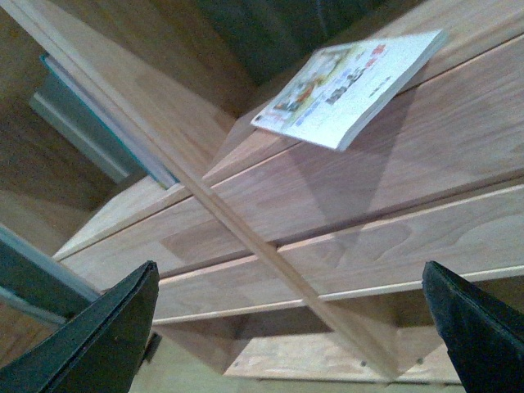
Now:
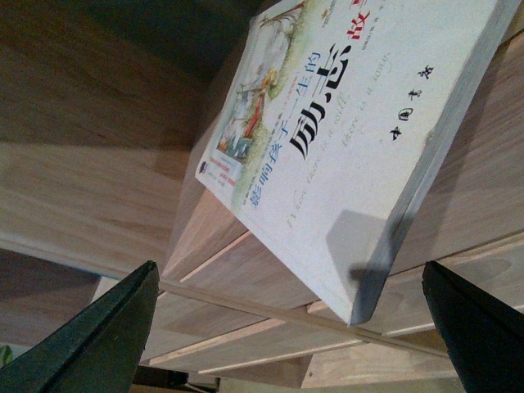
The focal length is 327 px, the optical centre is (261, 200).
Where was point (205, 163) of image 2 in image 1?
[261, 116]
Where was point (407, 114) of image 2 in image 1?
[377, 89]
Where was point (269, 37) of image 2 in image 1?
[324, 61]
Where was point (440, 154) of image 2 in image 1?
[383, 102]
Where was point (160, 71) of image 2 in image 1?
[233, 64]
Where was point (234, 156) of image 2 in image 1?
[287, 109]
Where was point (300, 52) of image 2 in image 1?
[341, 68]
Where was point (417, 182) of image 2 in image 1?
[373, 108]
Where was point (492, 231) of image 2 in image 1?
[404, 194]
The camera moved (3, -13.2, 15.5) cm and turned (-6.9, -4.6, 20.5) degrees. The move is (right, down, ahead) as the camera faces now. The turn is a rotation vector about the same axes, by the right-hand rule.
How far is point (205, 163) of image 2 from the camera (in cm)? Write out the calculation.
Same point in image 1: (261, 116)
Lens distortion: small
With the camera's turn undone = (261, 116) rotated by (6.9, 4.6, -20.5) degrees = (250, 74)
Shift in y = 74 - 163 = -89 px
Pixels from centre = 74 - 200 = -126 px
Depth = (focal length × move down - pixels from centre × move ahead) / shift = (327 × (-13.2) - (-126) × 15.5) / (-89) = (-4316.4 - (-1953)) / (-89) = -2363.4 / (-89) = 26.6 cm
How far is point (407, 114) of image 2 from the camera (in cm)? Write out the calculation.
Same point in image 1: (377, 89)
Lens distortion: small
With the camera's turn undone = (377, 89) rotated by (6.9, 4.6, -20.5) degrees = (356, -3)
Shift in y = -3 - 114 = -117 px
Pixels from centre = -3 - 200 = -203 px
Depth = (focal length × move down - pixels from centre × move ahead) / shift = (327 × (-13.2) - (-203) × 15.5) / (-117) = (-4316.4 - (-3146.5)) / (-117) = -1169.9 / (-117) = 10.0 cm
